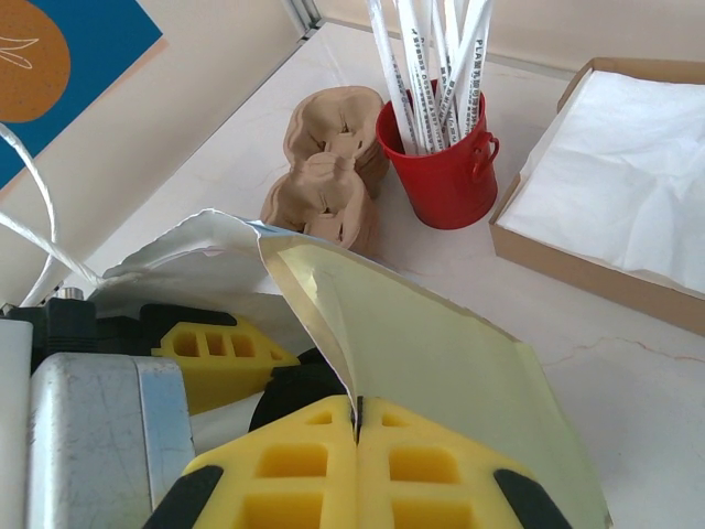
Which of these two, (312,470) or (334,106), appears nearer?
(312,470)

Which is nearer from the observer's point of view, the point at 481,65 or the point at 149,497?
the point at 149,497

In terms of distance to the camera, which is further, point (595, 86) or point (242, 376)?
point (595, 86)

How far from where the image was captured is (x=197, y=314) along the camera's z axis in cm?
14.9

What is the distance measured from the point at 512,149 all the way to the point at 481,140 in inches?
5.03

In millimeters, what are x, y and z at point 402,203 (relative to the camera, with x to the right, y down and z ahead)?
(59, -69, 490)

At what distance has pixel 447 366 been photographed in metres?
0.129

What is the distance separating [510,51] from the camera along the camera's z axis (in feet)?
1.798

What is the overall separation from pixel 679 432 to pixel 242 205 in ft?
1.707

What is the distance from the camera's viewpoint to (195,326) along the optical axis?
0.147 metres

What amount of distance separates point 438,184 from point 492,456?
0.342 m

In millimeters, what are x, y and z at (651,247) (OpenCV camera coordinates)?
(224, -13, 319)

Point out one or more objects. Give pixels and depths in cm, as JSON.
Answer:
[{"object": "brown moulded pulp cup carriers", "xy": [325, 182], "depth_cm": 42.6}, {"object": "pale paper bag", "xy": [441, 364], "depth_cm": 12.7}]

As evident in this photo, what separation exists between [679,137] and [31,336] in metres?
0.444

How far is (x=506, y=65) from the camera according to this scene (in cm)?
54.1

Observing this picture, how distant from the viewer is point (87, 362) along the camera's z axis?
0.073 m

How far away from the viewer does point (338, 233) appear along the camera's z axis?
43.2cm

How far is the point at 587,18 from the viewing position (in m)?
0.444
